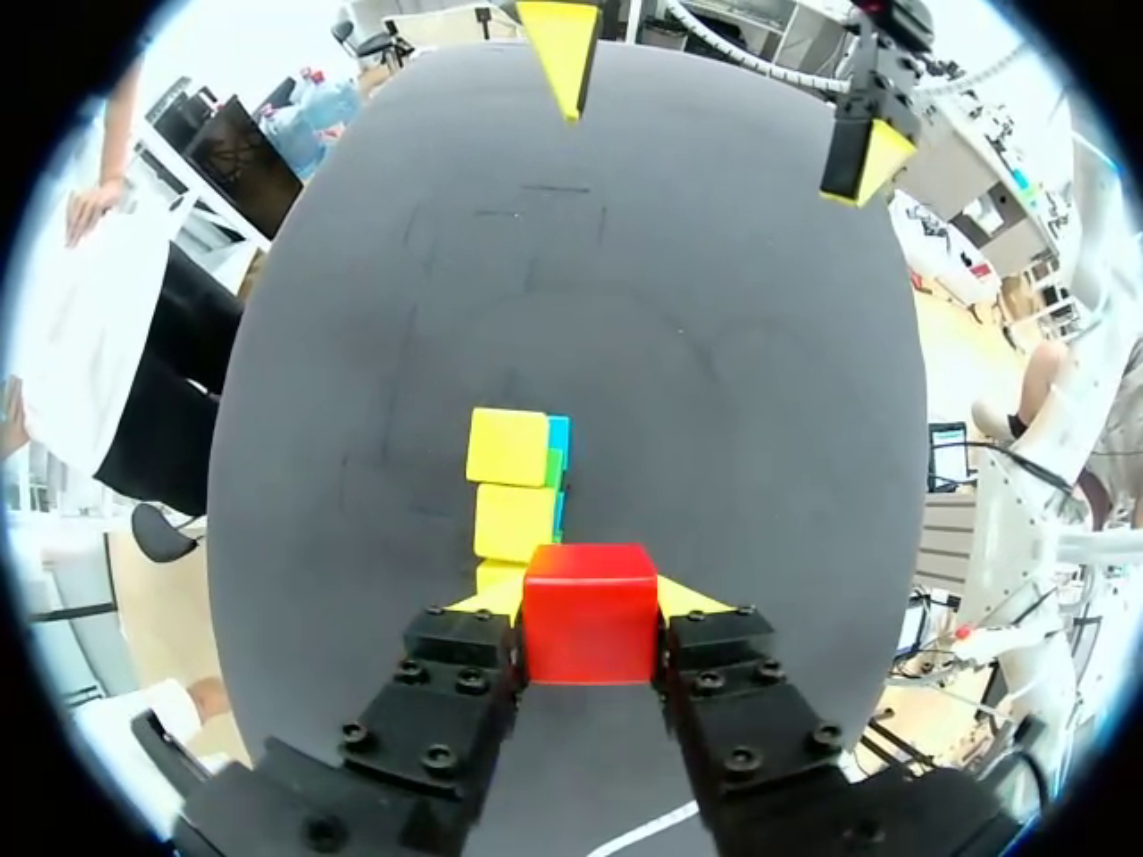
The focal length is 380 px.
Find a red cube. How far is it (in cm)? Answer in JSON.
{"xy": [592, 616], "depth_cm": 8.2}
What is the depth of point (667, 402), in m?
0.25
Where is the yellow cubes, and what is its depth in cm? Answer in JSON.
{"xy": [513, 520], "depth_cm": 14.8}
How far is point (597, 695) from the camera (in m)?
0.22
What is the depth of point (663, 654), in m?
0.08
